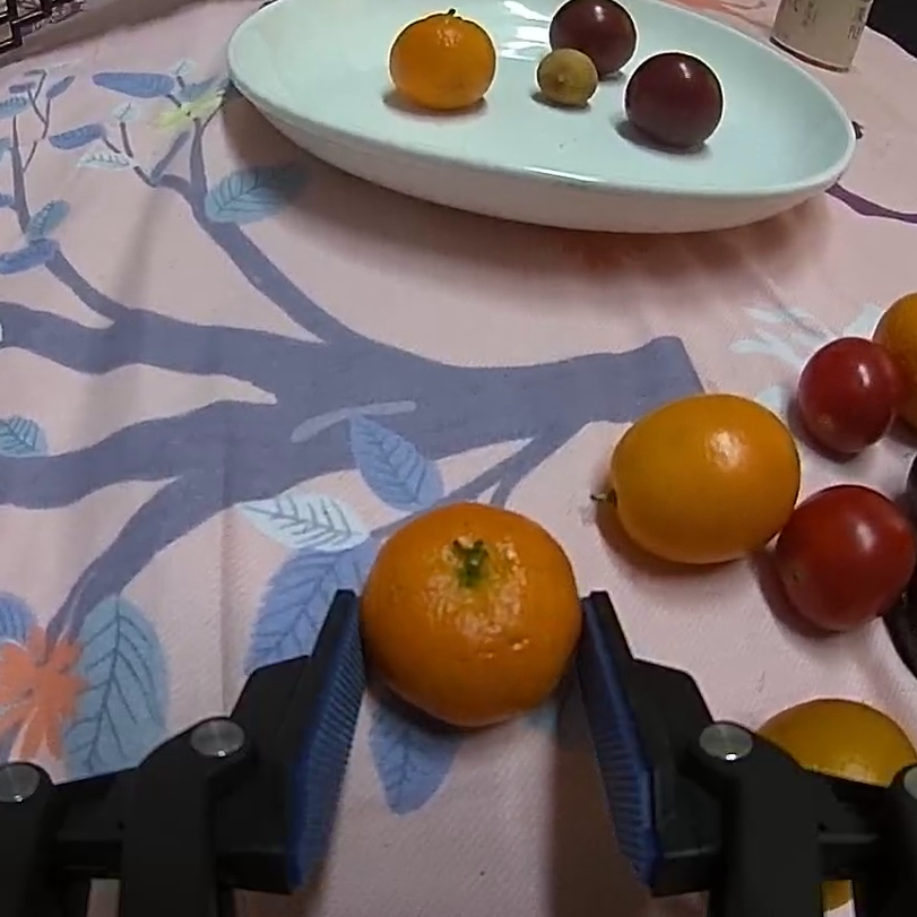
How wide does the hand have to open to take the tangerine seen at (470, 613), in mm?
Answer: 36
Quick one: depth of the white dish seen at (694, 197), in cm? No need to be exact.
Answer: 17
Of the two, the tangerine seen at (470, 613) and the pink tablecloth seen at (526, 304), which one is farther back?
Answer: pink tablecloth
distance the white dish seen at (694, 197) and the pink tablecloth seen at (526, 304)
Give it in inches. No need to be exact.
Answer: 2
